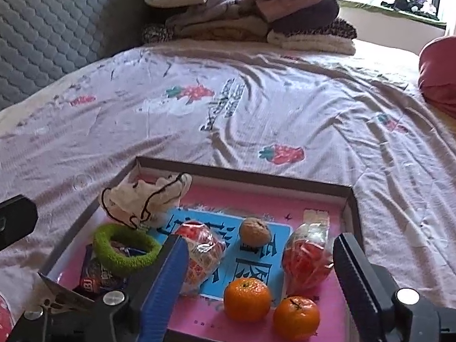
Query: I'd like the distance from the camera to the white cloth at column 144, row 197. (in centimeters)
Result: 26.7 centimeters
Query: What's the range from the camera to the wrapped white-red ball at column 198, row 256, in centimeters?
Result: 23.6 centimeters
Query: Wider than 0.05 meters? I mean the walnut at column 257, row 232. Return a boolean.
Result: False
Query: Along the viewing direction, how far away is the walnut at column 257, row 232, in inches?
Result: 11.6 inches
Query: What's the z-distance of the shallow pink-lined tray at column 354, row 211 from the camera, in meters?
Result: 0.333 meters
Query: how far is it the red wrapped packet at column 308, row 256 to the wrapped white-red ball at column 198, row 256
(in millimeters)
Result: 94 millimeters
